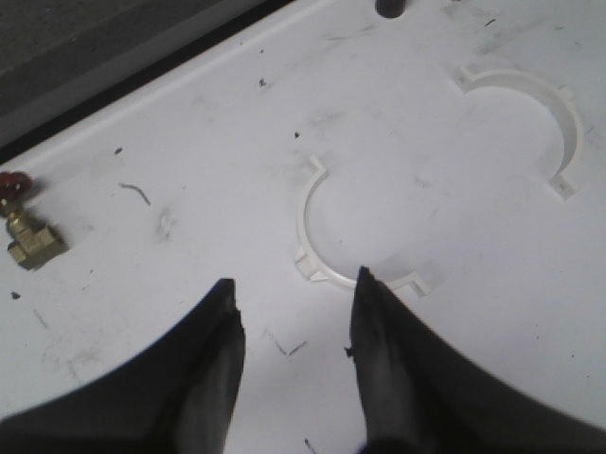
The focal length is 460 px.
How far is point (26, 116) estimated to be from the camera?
392 mm

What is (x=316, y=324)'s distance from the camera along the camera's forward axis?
373 mm

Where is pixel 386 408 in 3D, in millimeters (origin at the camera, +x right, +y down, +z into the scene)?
(17, 41, 96)

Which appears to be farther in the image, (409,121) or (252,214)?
(409,121)

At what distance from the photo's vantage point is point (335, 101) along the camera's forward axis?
1.441 feet

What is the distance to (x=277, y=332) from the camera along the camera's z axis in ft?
1.218

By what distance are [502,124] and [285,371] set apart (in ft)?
0.965

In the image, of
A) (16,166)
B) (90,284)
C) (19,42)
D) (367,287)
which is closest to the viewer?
(367,287)

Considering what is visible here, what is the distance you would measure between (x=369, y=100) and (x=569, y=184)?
19.2 cm

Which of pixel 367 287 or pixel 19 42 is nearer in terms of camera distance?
pixel 367 287

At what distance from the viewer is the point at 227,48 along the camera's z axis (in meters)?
0.456

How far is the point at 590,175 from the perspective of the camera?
0.418m

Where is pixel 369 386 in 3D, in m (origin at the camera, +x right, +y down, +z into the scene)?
(0.015, 0.042, 0.109)

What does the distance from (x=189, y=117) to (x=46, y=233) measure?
15.4 centimetres

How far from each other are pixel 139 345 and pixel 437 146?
0.306 m

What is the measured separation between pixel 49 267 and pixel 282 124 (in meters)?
0.232

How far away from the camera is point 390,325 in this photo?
98mm

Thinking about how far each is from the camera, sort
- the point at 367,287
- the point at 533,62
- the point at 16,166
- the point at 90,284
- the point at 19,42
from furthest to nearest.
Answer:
the point at 533,62 → the point at 16,166 → the point at 90,284 → the point at 19,42 → the point at 367,287

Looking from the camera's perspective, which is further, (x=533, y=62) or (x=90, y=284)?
(x=533, y=62)

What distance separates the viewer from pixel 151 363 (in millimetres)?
79

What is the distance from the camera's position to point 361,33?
464mm

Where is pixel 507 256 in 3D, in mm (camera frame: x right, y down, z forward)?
(171, 43, 392)
